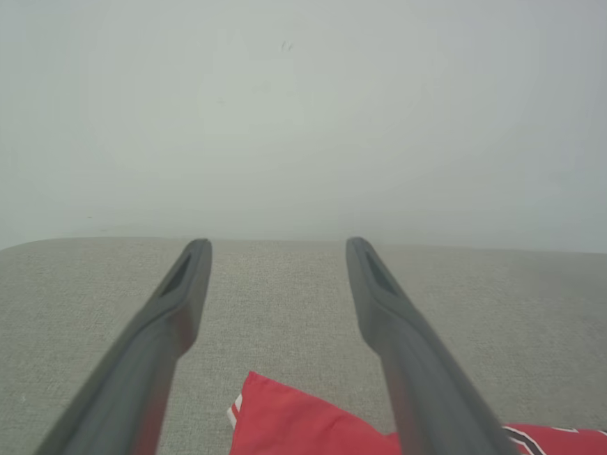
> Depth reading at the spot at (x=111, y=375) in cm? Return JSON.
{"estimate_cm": 6.0}
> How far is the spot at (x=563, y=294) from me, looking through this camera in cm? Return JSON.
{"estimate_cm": 40.3}
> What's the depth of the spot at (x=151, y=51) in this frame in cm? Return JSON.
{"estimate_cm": 53.6}
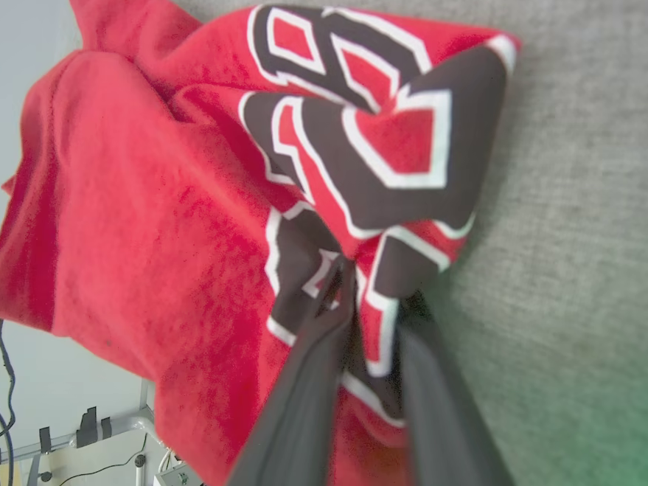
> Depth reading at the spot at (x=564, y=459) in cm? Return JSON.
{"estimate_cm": 6.7}
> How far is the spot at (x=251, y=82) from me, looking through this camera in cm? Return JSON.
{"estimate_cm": 10.8}
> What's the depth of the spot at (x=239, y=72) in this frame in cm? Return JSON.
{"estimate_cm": 10.9}
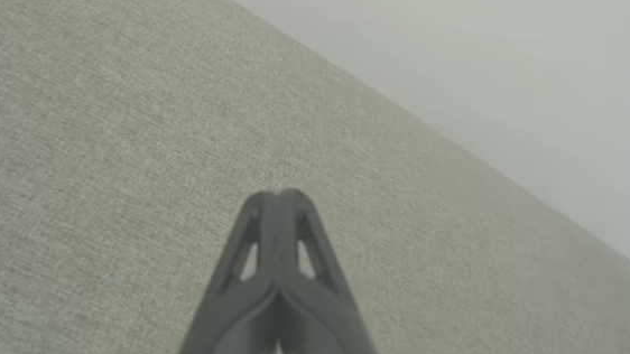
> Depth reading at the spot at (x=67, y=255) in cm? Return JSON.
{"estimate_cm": 19.8}
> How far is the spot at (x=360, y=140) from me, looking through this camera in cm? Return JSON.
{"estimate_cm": 38.3}
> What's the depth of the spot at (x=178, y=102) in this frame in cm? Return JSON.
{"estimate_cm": 29.3}
